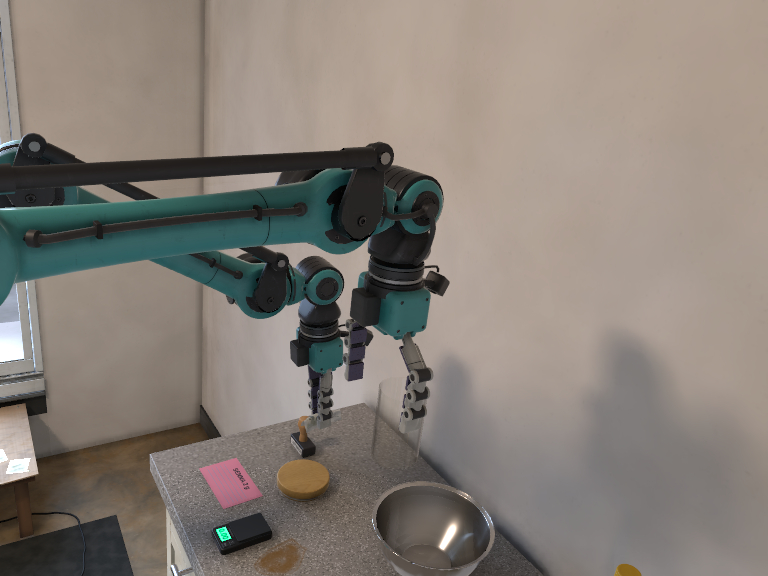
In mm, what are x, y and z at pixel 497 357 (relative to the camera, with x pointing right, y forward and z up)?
(202, 1101, -124)

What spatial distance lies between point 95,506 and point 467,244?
6.004ft

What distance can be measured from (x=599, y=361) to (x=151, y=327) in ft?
6.61

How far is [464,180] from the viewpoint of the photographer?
1125mm

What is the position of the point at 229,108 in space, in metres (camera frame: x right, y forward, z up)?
(-0.519, 2.077, 0.603)

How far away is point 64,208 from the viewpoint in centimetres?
45.2

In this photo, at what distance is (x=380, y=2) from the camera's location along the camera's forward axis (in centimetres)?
128.5

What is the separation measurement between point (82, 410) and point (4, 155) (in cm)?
203.6

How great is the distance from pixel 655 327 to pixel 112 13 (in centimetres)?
198.1

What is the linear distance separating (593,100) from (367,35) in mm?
634

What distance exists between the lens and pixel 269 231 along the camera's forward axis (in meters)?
0.55

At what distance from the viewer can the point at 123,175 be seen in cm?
41.5

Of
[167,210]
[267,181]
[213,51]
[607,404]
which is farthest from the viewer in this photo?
[213,51]

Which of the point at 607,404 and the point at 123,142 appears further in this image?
the point at 123,142

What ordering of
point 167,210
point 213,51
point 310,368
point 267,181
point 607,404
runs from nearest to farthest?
point 167,210, point 607,404, point 310,368, point 267,181, point 213,51

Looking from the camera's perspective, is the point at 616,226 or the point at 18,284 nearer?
the point at 616,226

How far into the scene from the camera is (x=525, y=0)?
96.1 cm

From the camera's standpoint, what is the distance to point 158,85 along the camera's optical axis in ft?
7.16

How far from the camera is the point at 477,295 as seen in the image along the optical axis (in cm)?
112.8

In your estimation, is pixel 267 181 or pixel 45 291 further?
pixel 45 291

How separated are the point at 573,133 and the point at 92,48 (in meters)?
1.76

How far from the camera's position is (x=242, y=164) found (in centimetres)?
46.5

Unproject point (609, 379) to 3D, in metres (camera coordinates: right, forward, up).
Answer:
(0.330, 0.904, -0.134)
